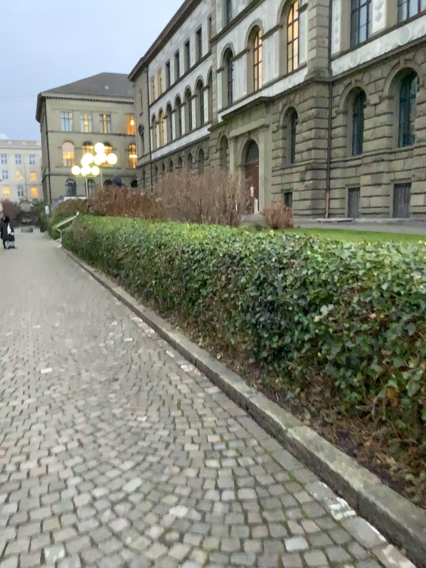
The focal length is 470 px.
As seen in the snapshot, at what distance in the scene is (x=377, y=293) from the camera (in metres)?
2.82

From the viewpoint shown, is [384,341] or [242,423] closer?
[384,341]

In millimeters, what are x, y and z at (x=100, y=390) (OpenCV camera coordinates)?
(-929, 933, 3883)

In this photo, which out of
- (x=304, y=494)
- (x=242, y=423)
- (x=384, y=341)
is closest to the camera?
(x=304, y=494)

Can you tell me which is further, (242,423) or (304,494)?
(242,423)

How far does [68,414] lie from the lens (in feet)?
11.3

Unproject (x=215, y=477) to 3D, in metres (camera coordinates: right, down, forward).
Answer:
(0.02, 1.10, 2.58)

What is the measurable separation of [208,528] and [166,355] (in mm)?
2742

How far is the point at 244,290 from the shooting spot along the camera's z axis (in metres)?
4.28

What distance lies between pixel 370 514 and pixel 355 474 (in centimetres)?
28

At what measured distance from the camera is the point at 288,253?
4.02 m

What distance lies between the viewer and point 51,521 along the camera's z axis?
2.23 meters

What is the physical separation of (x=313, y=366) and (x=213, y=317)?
176cm

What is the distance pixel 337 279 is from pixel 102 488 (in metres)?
1.93

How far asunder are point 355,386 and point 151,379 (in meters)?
1.94

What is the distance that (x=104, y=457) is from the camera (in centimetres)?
281

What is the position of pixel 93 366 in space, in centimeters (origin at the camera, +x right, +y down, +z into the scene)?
(-114, 85, 451)

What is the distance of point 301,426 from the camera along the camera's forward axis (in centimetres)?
296

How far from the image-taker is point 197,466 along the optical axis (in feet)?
8.84

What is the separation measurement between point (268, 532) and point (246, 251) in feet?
9.36

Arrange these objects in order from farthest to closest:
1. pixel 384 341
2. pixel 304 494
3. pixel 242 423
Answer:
pixel 242 423, pixel 384 341, pixel 304 494

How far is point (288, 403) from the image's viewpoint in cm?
332
